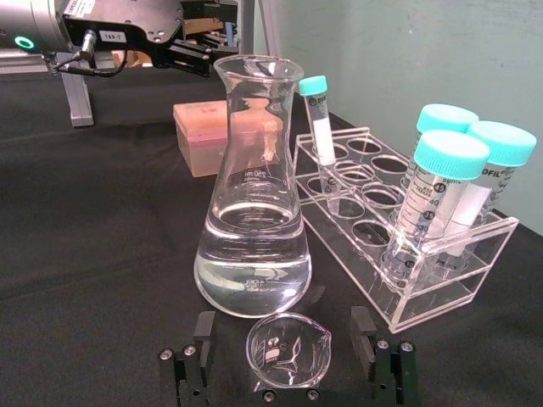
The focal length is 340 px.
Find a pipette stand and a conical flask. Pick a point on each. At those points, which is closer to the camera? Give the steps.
Pipette stand: at (342, 225), depth ~ 26.2 cm
Conical flask: at (253, 260), depth ~ 20.3 cm
Comparison: 20.3 < 26.2
Answer: conical flask
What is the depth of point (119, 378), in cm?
18.5
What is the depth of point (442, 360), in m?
0.207
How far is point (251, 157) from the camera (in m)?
0.182
